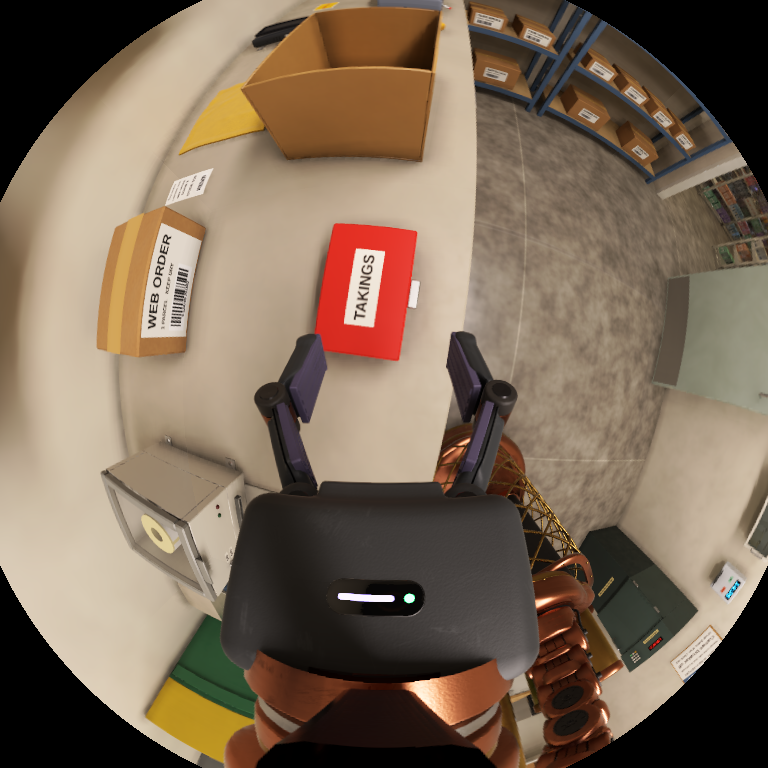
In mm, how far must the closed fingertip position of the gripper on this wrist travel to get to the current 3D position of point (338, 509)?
94

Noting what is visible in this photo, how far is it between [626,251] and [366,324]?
2029mm

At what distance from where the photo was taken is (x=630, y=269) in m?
1.03

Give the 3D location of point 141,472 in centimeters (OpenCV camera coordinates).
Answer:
(-35.6, 13.0, 23.9)

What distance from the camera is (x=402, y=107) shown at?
156mm

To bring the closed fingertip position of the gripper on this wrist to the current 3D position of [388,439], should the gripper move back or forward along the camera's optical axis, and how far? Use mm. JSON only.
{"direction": "forward", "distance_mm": 183}

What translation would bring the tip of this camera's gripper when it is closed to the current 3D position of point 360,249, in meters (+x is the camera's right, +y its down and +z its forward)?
(-0.025, -0.124, 0.100)

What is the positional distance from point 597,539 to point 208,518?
2.36 metres

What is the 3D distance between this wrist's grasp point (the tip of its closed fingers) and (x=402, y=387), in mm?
174

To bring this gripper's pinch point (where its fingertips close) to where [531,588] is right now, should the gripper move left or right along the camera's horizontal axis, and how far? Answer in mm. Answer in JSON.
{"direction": "right", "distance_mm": 31}

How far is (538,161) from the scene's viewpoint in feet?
3.15

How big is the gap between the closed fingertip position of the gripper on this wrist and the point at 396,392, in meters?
0.17

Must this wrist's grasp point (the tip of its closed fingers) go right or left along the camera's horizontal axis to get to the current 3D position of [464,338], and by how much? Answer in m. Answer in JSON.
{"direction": "right", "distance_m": 0.040}

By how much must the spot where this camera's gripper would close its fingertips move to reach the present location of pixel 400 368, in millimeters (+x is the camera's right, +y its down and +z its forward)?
(19, -5, 168)

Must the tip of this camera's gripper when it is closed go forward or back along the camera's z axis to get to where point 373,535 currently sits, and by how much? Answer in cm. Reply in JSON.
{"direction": "back", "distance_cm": 8.8}

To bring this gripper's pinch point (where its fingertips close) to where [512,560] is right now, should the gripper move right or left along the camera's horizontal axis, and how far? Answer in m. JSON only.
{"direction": "right", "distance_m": 0.026}

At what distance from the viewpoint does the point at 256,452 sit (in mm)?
331

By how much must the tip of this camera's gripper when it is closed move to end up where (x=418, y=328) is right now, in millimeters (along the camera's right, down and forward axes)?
(40, -52, 160)

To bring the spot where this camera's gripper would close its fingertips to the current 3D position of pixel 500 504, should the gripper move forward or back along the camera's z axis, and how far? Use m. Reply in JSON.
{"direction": "back", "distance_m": 0.085}

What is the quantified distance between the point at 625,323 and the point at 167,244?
6.754 feet
